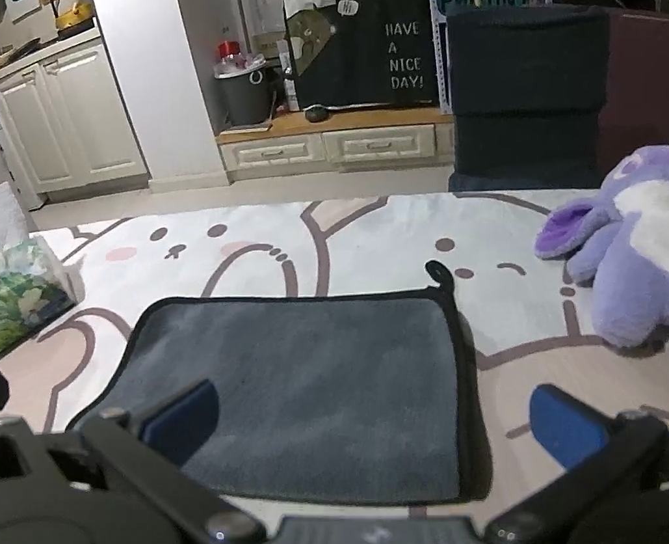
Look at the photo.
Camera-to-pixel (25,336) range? 1.6 ft.
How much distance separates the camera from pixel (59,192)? 8.5 ft.
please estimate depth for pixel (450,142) 6.5 ft.
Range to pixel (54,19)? 7.2 ft.
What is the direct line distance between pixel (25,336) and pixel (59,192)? 8.4 ft.
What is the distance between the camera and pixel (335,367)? 1.2 ft.
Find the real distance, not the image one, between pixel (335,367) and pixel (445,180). 5.7 ft.
